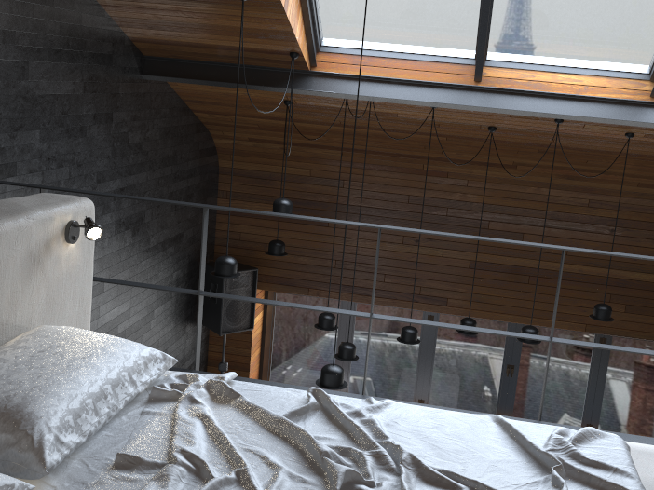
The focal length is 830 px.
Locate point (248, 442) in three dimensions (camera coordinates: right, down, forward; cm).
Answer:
(-22, 55, 229)

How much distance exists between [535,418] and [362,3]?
17.9 ft

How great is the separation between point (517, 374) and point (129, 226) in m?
4.84

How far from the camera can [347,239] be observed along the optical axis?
897 cm

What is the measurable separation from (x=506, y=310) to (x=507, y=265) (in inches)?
19.3

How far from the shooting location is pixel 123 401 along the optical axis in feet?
7.90

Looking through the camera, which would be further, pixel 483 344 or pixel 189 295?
pixel 483 344

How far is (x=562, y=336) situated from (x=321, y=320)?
3420mm

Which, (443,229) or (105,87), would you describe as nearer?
(105,87)

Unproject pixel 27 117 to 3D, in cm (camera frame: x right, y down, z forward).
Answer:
(-185, -79, 513)

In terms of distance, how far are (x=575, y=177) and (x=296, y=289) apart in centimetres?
320

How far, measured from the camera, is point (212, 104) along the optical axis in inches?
304

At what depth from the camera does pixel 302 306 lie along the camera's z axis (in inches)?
173

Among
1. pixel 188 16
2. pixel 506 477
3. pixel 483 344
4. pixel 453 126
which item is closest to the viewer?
pixel 506 477

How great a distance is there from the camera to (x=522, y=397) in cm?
942

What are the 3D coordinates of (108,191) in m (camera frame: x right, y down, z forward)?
(-1.68, -0.41, 6.39)

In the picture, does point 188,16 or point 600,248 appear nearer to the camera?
point 188,16

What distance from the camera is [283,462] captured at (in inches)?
86.5

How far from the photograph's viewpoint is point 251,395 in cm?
262

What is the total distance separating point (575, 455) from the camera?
7.73ft

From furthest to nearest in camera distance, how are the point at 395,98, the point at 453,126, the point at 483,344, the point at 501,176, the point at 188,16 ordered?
the point at 483,344 > the point at 501,176 > the point at 453,126 > the point at 395,98 > the point at 188,16

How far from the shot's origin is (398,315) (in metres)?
9.52

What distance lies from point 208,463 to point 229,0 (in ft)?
13.3
